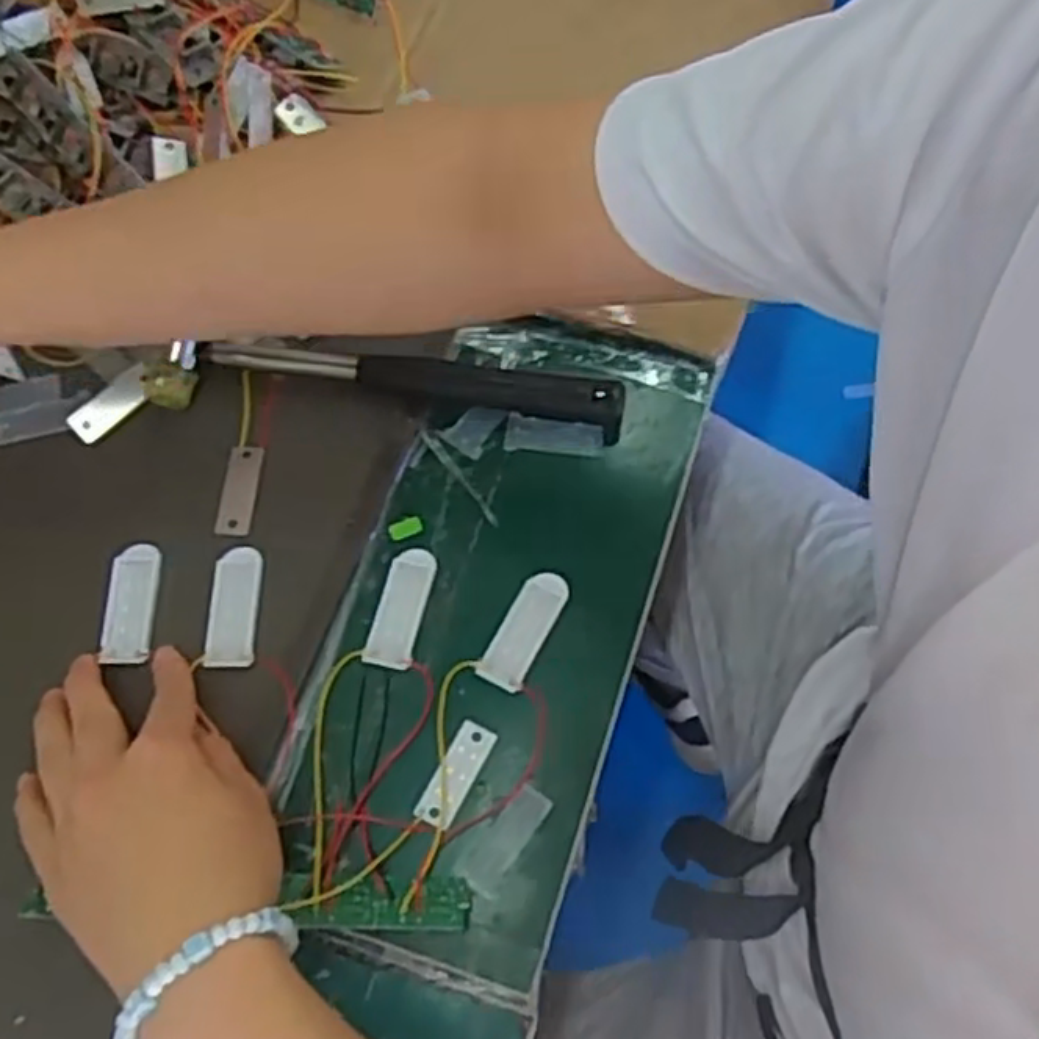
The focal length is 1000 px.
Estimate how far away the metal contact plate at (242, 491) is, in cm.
49.3
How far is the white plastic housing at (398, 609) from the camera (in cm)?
46.7
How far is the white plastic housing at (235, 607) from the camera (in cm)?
46.6
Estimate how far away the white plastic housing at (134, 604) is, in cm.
46.6
